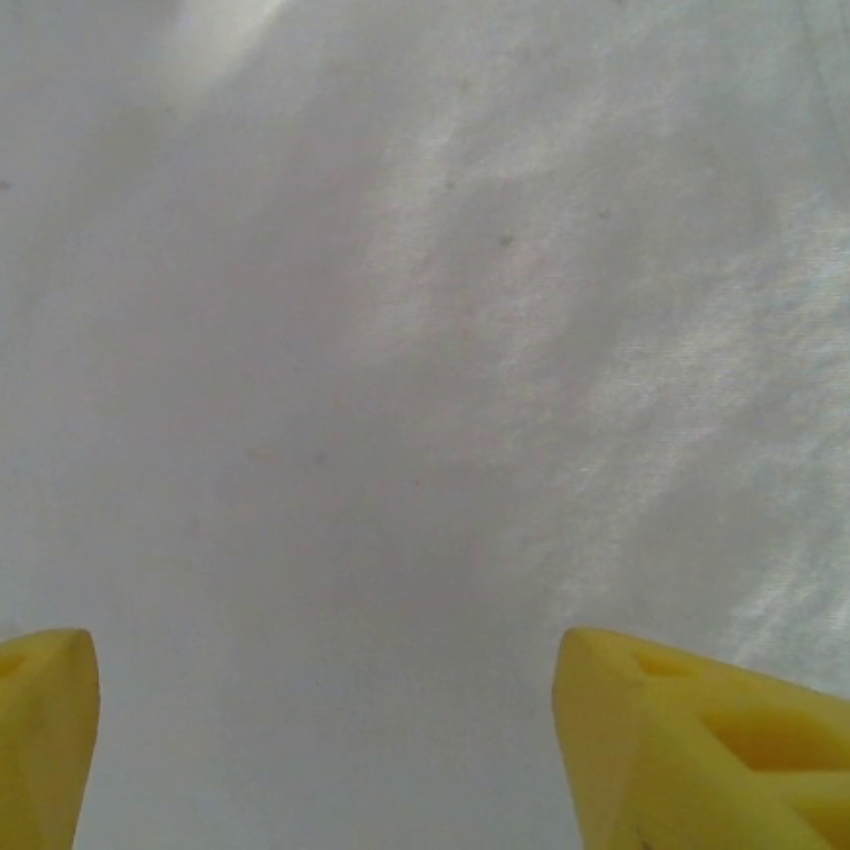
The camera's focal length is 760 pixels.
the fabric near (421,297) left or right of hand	right
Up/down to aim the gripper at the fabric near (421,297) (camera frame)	up
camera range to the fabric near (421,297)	148 mm
